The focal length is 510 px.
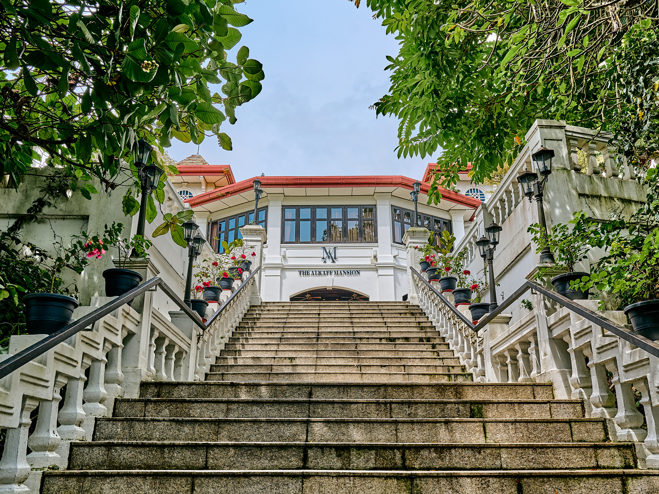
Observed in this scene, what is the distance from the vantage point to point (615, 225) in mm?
5247

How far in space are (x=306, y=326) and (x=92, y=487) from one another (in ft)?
22.3

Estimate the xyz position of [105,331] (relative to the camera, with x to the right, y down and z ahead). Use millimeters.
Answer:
(-2028, 774, 4563)

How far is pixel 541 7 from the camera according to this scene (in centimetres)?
623

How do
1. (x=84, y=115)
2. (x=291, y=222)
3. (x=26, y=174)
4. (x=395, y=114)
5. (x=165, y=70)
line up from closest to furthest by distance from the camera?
(x=165, y=70)
(x=84, y=115)
(x=26, y=174)
(x=395, y=114)
(x=291, y=222)

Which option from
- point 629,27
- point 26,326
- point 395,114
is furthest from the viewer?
point 395,114

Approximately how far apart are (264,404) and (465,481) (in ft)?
6.58

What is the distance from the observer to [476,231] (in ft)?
36.6

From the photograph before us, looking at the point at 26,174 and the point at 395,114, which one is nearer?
the point at 26,174

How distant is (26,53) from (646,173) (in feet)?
17.0

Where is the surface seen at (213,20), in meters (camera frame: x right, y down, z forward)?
(-0.62, -1.19, 2.77)

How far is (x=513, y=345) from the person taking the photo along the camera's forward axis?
19.3 ft

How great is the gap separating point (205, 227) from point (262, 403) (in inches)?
720

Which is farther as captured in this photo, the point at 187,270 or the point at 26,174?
the point at 187,270

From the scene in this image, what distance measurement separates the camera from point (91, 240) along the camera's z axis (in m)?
6.23

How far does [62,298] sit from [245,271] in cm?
981

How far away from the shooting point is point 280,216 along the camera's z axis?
20.8 m

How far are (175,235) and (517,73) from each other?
15.8 feet

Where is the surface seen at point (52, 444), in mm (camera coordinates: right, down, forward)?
(-2051, 1470, 3676)

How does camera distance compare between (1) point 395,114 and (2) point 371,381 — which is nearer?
(2) point 371,381

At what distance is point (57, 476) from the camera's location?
138 inches

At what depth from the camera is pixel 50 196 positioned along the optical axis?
6.95 meters

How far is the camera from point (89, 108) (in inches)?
112
